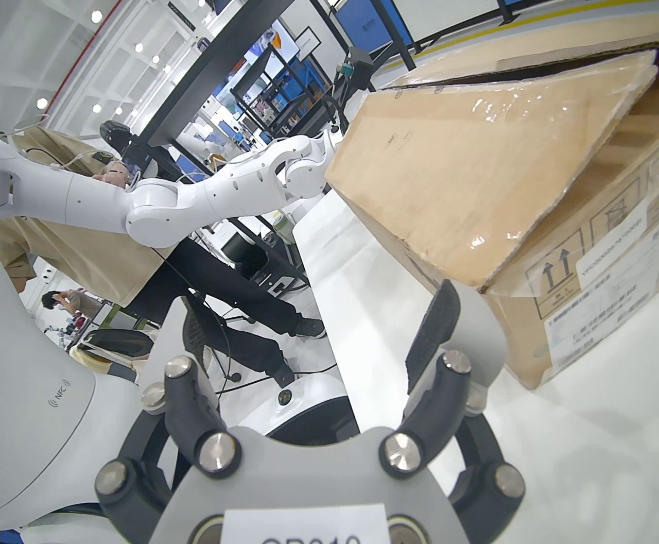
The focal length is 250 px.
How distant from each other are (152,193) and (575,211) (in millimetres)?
574

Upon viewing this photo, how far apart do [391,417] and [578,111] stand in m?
0.299

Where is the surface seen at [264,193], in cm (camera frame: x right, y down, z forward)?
(-10.6, -15.0, 46.9)

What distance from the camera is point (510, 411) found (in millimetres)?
208

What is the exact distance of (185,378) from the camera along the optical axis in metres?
0.076

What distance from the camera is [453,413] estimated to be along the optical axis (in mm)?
65

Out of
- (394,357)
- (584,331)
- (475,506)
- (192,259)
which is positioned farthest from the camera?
(192,259)

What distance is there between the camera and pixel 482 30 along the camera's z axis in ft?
6.719

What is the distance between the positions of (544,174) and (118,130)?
6.431 feet

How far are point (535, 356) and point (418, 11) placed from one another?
3812mm

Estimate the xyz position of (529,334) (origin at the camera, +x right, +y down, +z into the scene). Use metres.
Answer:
(0.131, 0.037, 0.150)

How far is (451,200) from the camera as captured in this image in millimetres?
147

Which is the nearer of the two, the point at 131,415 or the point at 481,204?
the point at 481,204

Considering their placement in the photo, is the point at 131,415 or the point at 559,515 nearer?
the point at 559,515

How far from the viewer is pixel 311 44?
2919 mm

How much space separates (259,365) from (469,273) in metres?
1.092

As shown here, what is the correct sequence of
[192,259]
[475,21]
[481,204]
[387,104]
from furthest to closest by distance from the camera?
[475,21], [192,259], [387,104], [481,204]

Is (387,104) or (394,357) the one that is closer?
(387,104)

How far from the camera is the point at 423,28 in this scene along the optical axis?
2.563 meters

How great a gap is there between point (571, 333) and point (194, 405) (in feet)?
0.760

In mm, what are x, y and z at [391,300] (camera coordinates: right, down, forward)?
(103, 41, 366)

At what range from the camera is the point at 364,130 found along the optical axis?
284 mm

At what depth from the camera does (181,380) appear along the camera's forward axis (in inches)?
2.97
